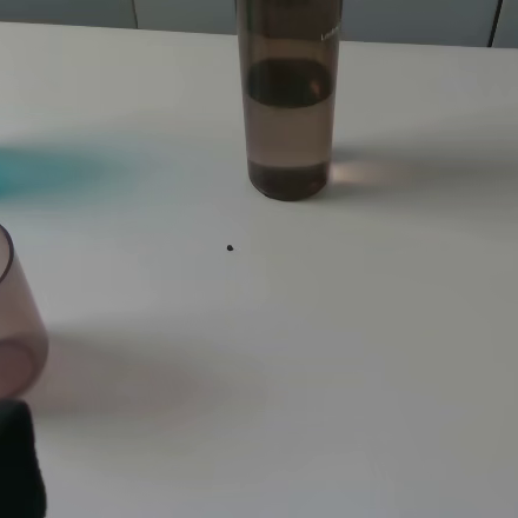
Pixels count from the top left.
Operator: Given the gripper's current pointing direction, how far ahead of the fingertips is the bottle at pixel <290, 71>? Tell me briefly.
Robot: The approach-axis offset between the TCP and the bottle at pixel <290, 71> is 342 mm.
